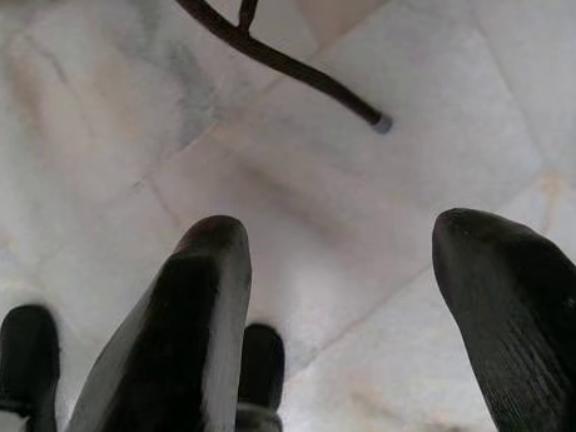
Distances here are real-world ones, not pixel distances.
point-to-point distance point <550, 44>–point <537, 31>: 2.5 cm
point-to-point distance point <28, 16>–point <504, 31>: 67.1 cm
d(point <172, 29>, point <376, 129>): 31.5 cm
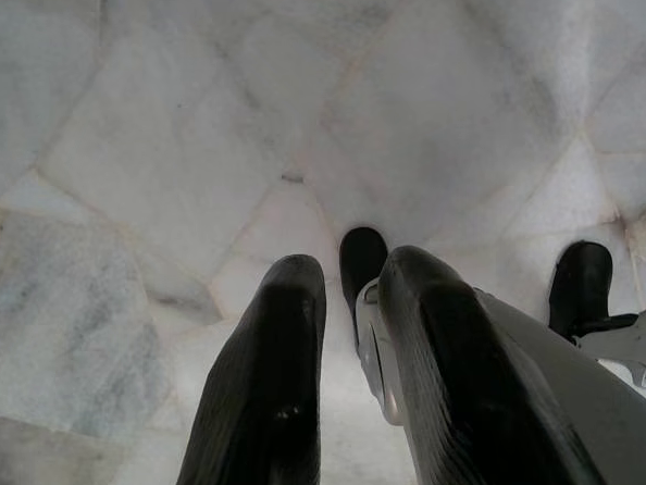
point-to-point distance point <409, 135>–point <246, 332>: 59.9 cm
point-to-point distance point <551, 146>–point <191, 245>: 54.2 cm
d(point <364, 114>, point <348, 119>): 2.4 cm
